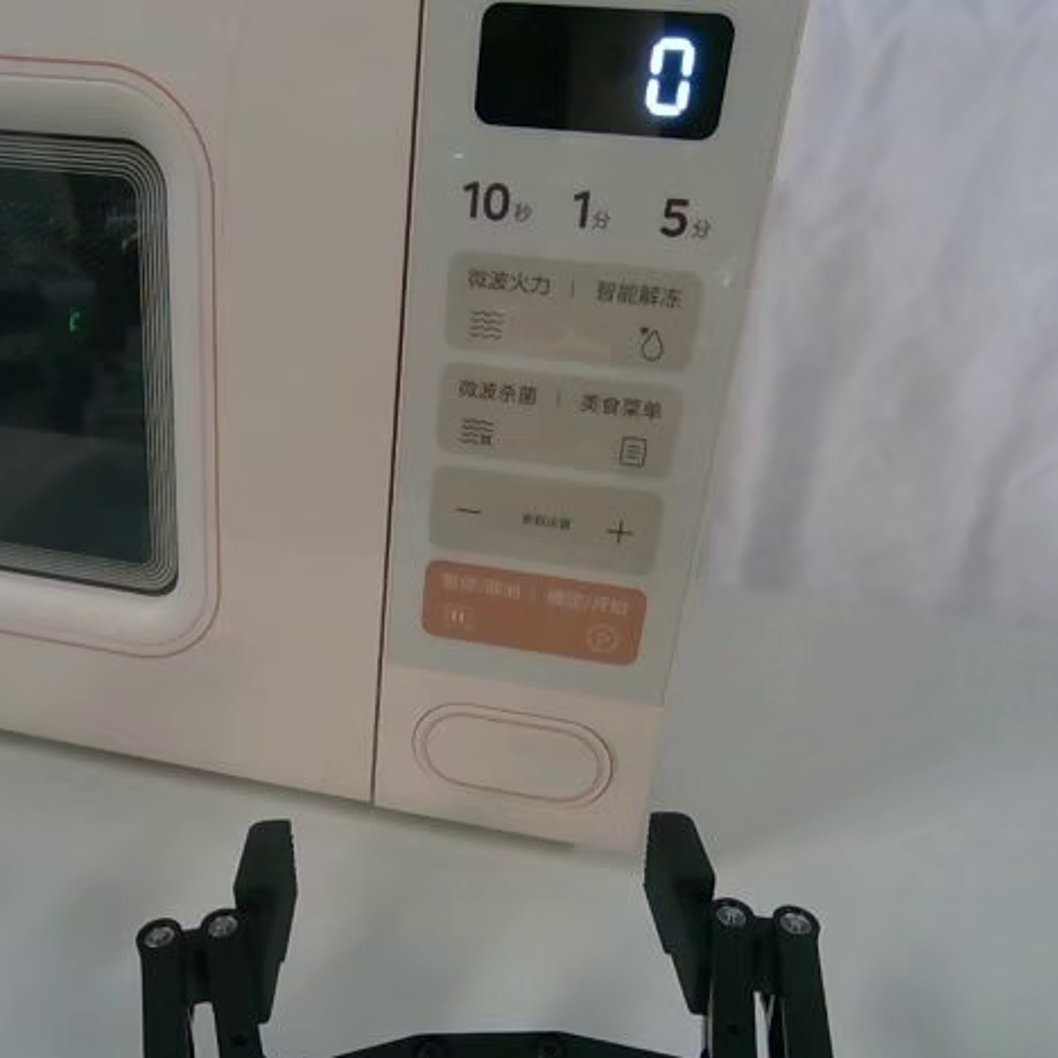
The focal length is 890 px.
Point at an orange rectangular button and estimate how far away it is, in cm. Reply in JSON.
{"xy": [503, 609], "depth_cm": 24.1}
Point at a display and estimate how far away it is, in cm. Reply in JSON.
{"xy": [561, 68], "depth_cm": 19.1}
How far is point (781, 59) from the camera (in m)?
0.182
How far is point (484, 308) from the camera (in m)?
0.213
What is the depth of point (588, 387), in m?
0.215
